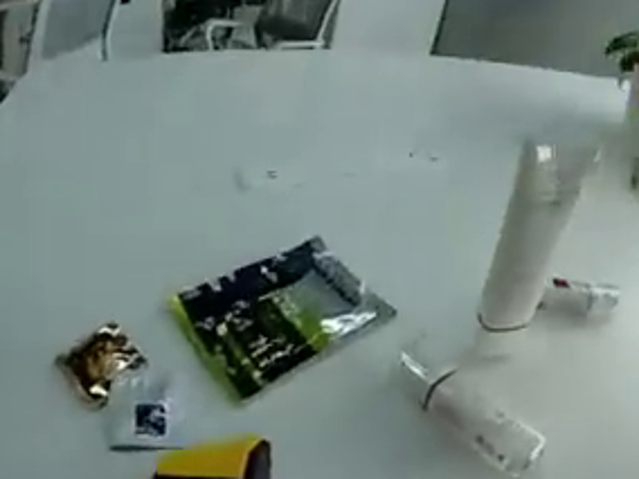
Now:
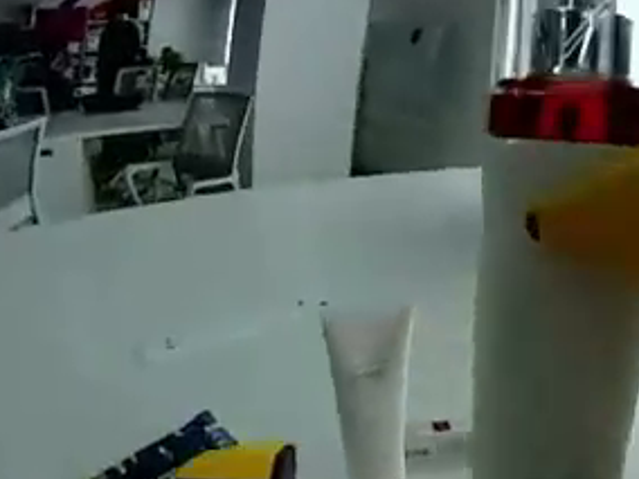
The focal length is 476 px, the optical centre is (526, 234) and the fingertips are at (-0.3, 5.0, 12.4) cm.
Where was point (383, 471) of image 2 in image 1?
[514, 310]
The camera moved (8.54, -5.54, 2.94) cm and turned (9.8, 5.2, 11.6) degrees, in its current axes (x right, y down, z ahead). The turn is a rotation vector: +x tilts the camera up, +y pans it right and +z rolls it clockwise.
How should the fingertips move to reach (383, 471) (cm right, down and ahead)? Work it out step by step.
Same point in image 1: (514, 310)
Lens distortion: too large to triangulate
Depth ≈ 30.1 cm
Right of the camera ≈ -10.3 cm
Down from the camera ≈ 17.1 cm
From the fingertips = (right, down, depth) - fingertips = (-10.3, 17.1, 30.1) - (-0.3, 5.0, 12.4) = (-10.0, 12.1, 17.7) cm
Would the fingertips close on that exact spot? no
